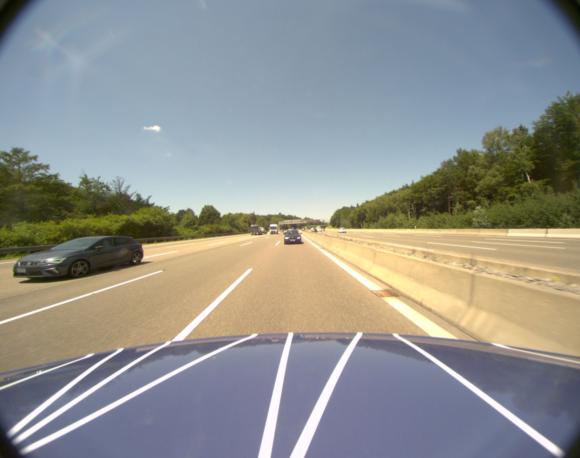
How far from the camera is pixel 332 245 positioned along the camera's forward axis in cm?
1316

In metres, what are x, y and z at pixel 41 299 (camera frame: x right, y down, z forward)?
(-6.63, 1.80, 5.40)

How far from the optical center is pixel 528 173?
44169 millimetres

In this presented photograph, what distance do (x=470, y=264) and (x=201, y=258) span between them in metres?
13.4

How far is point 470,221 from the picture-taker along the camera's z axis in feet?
156

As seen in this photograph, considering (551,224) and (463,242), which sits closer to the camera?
(463,242)

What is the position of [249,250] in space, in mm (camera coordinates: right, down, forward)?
(-3377, 1532, 16647)

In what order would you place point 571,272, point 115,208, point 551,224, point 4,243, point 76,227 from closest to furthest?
point 571,272, point 4,243, point 76,227, point 551,224, point 115,208

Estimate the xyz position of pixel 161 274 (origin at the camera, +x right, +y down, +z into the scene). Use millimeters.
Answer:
(-5072, 1713, 7976)

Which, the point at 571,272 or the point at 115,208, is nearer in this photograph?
the point at 571,272

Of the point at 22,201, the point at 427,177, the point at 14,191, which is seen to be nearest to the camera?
the point at 14,191

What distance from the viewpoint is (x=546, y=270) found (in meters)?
7.10

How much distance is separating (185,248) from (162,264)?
10.1m

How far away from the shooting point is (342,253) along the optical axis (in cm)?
1038

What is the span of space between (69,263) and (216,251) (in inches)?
367

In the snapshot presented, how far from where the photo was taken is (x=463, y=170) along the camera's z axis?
173 feet

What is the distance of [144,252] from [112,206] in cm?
5095

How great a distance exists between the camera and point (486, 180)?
45.8 m

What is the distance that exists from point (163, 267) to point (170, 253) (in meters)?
6.61

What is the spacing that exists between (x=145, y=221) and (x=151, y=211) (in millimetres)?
3531

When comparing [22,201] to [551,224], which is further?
[551,224]

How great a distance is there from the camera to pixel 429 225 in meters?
58.8

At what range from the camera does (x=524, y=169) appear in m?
41.7
